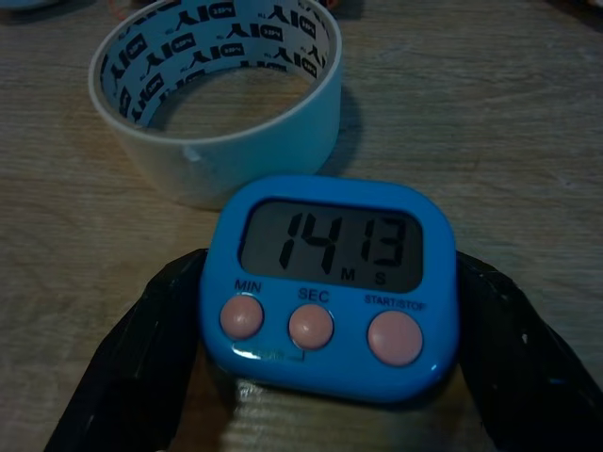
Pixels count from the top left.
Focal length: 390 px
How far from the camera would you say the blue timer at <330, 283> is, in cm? 8.9 cm
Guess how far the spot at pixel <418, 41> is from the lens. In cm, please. 17.6 cm
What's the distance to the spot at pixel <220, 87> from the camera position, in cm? 16.0 cm
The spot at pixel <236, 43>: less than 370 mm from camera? yes
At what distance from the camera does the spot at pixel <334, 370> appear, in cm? 8.1 cm
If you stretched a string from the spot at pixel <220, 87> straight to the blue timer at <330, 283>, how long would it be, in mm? 109 mm
